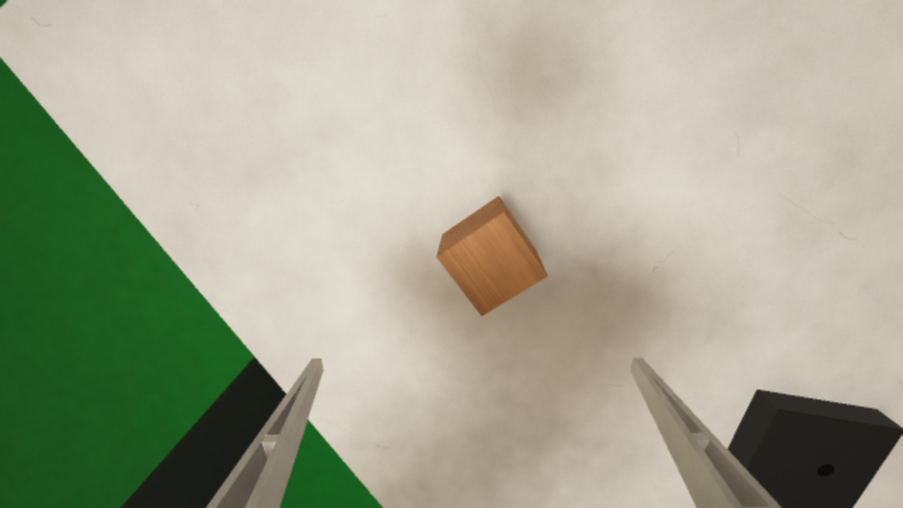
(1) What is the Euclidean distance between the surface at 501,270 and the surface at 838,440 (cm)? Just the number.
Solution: 23.2
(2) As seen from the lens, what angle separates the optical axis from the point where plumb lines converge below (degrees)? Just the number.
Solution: 20
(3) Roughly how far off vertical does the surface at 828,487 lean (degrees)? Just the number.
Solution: 90
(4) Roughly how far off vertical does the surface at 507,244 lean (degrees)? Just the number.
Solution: 90
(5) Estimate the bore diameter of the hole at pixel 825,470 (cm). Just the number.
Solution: 1.0
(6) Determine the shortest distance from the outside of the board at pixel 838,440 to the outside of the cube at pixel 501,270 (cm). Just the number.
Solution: 16.6
